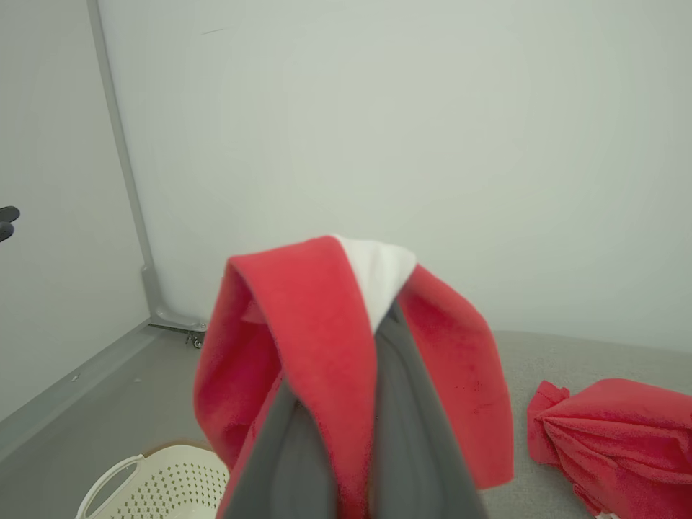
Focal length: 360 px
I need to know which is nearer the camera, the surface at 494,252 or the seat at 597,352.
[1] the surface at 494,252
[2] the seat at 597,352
2
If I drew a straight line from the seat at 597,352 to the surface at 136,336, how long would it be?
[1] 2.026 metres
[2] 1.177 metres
2
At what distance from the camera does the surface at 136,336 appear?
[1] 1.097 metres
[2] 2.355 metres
1
